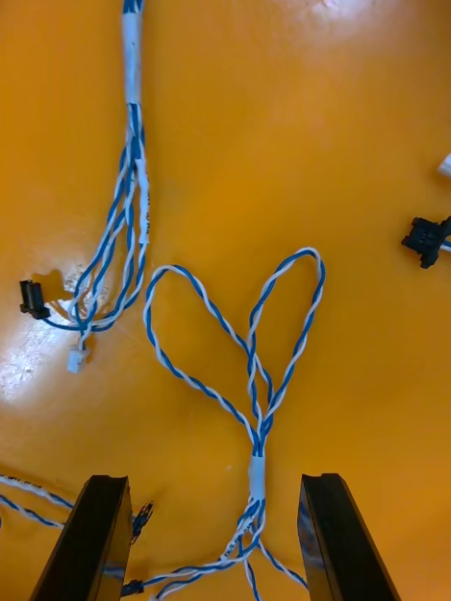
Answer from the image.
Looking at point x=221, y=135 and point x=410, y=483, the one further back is point x=410, y=483.
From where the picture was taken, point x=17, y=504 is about 5.5 in away.
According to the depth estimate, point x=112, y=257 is 4.4 in from the camera.
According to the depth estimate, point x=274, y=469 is 5.4 in from the camera.
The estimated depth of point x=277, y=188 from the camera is 4.2 in.
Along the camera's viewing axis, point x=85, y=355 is 4.7 in out.
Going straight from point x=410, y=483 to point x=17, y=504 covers 5.8 in.
